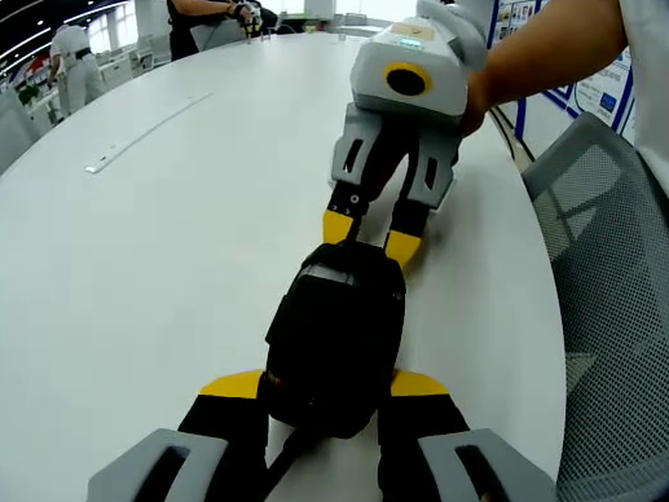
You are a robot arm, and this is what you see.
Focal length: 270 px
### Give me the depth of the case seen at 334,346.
Approx. 3.2 inches.

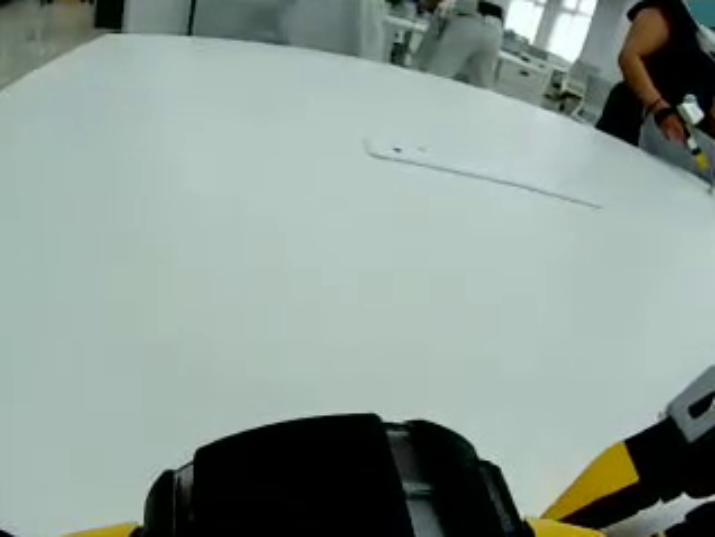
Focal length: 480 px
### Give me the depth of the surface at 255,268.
Approx. 10.2 inches.

